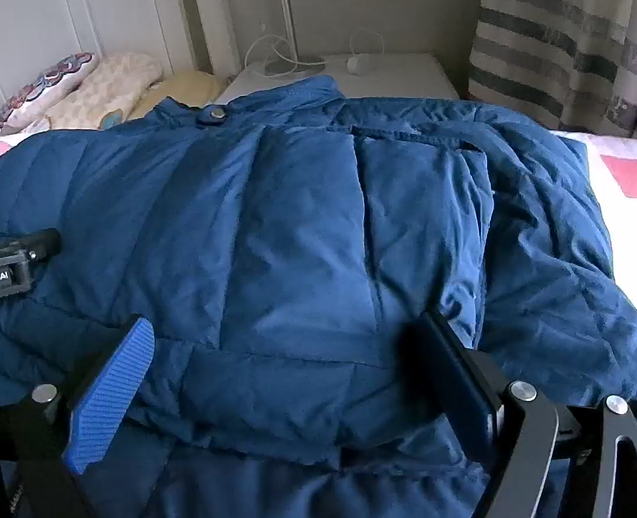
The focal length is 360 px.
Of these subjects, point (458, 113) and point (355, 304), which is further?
point (458, 113)

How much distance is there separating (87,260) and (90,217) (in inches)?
1.32

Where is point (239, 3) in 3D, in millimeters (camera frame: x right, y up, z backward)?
(-195, 666, -772)

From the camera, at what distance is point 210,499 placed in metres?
0.095

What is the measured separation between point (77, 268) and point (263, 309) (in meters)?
0.105

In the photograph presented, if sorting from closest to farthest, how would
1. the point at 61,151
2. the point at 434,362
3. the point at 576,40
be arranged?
the point at 434,362 → the point at 61,151 → the point at 576,40

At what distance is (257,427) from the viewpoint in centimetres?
10.6

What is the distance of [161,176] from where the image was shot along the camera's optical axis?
18.3 cm

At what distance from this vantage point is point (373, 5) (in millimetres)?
757

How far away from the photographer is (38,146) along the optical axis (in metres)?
0.223

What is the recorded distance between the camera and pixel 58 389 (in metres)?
0.064

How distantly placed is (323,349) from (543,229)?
0.113 m

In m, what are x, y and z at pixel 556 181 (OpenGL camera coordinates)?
(0.129, 0.037, -0.163)

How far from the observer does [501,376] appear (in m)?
0.079

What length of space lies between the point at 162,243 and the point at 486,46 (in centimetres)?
70.0

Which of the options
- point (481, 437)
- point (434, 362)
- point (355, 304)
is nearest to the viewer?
point (481, 437)

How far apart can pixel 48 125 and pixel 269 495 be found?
2.861 feet

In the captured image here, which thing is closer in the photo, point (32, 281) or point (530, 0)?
point (32, 281)

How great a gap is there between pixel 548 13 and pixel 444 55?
1.386ft

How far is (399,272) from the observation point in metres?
0.124

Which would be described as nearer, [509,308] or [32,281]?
[509,308]

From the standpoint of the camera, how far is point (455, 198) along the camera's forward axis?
0.454ft

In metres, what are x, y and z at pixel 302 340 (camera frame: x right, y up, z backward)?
(-0.005, -0.026, -0.116)
